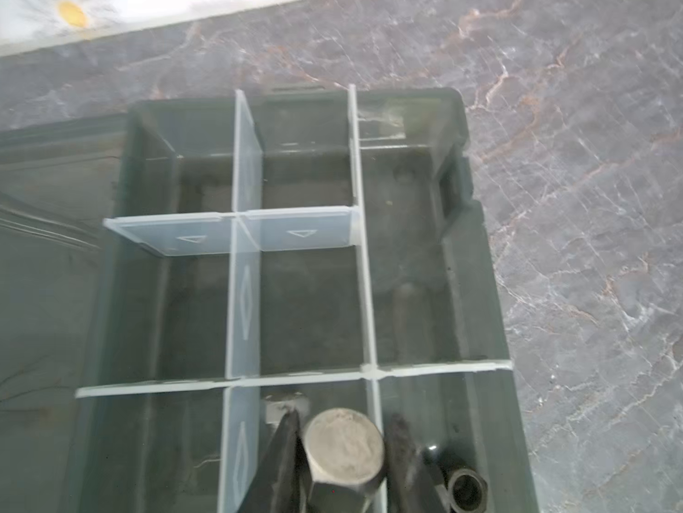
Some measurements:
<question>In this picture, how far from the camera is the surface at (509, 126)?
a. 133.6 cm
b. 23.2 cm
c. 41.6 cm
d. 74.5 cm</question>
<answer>b</answer>
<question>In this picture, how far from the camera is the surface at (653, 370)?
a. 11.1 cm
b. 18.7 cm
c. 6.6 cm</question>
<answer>b</answer>
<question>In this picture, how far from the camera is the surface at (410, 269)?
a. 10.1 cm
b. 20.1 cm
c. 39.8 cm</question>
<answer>b</answer>
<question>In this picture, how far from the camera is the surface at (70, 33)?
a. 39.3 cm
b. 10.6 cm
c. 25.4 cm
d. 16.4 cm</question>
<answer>c</answer>
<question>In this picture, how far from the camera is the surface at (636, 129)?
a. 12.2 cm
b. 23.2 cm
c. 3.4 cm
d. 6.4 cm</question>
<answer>b</answer>
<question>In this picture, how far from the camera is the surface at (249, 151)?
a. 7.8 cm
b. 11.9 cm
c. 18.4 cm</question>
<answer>c</answer>
